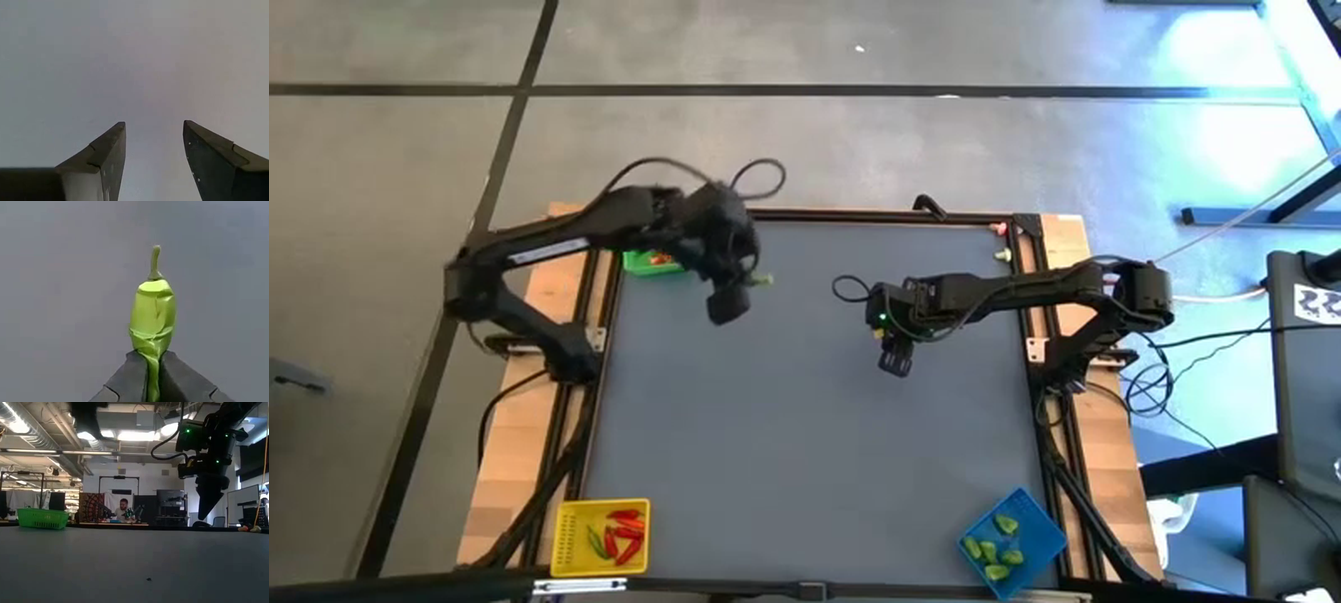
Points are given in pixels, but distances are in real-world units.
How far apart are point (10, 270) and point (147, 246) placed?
0.18m

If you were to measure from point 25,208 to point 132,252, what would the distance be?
0.16 meters

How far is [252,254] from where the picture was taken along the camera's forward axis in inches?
15.74

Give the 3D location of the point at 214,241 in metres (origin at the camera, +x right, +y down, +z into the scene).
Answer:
(0.110, -0.083, 0.397)

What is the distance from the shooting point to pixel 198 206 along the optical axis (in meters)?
0.41

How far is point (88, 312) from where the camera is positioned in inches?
13.77

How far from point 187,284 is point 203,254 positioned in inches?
2.03

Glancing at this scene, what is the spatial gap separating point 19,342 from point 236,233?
32.7 cm

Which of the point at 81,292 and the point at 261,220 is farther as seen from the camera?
the point at 261,220

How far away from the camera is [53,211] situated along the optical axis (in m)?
0.38

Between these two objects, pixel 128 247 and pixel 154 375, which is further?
pixel 128 247

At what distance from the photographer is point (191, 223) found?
400 mm

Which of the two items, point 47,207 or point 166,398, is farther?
point 47,207

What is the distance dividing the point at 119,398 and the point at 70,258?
1.048 ft

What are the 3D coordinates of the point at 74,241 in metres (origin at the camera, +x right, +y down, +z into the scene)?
(-0.080, -0.079, 0.371)

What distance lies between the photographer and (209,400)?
0.07m

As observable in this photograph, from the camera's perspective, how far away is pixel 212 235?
399mm

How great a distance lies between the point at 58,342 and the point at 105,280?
0.326ft

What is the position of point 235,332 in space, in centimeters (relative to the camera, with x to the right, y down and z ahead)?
(13.1, 4.1, 36.7)

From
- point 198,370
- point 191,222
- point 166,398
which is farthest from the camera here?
point 191,222

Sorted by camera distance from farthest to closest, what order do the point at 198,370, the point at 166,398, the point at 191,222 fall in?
the point at 191,222
the point at 198,370
the point at 166,398

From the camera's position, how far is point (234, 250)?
0.40 m

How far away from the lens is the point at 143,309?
0.10m
